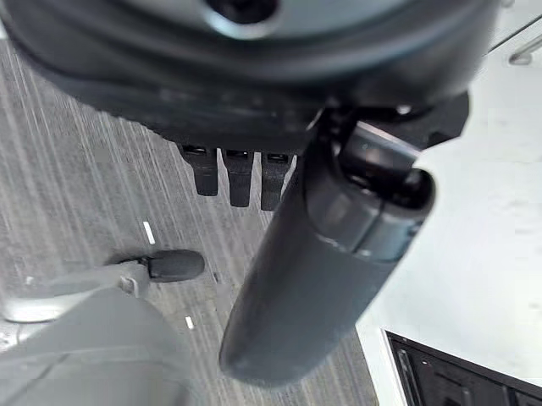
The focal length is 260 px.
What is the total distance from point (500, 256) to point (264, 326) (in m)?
0.448

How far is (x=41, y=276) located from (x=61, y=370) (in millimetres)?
475

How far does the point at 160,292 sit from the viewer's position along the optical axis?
0.581m

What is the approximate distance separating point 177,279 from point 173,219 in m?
0.139

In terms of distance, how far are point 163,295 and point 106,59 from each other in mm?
625

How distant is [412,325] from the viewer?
0.638 meters

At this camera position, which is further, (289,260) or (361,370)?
(361,370)

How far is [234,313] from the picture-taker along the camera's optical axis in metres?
0.085

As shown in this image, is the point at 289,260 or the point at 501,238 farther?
the point at 501,238

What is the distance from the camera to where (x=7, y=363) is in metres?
0.176

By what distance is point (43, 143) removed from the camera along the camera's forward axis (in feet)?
1.786

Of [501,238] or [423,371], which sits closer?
[501,238]

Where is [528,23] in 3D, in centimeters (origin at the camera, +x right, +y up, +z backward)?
(26.3, 20.3, -26.5)

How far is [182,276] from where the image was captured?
59.0cm

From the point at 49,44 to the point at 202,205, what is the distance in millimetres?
602

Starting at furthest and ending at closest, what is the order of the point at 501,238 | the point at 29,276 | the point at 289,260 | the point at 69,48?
the point at 29,276
the point at 501,238
the point at 289,260
the point at 69,48

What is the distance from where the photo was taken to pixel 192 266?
59.7 centimetres

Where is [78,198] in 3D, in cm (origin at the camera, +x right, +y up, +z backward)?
(-43.7, 3.2, -55.2)

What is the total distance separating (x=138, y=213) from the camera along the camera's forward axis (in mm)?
581

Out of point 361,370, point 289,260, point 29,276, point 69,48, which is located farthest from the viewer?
point 361,370

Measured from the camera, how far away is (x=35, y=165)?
1.761 ft

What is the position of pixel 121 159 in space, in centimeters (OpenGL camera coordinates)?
(-36.5, 12.2, -58.5)

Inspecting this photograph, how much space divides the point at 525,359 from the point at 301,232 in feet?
1.771
